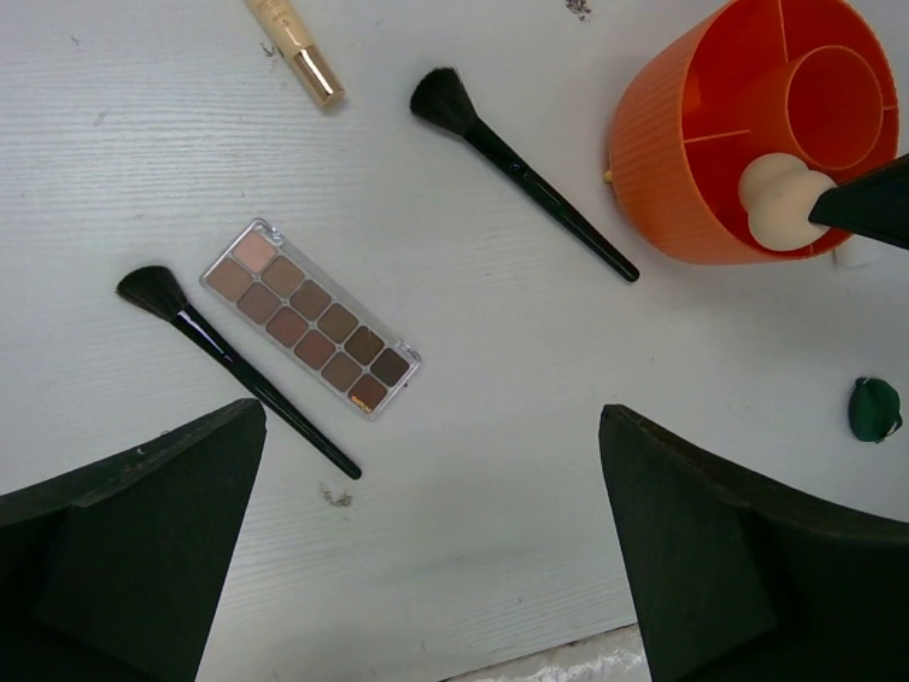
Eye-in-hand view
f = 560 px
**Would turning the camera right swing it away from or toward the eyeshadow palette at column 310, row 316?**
away from

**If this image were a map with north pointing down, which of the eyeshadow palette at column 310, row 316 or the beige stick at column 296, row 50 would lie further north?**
the eyeshadow palette

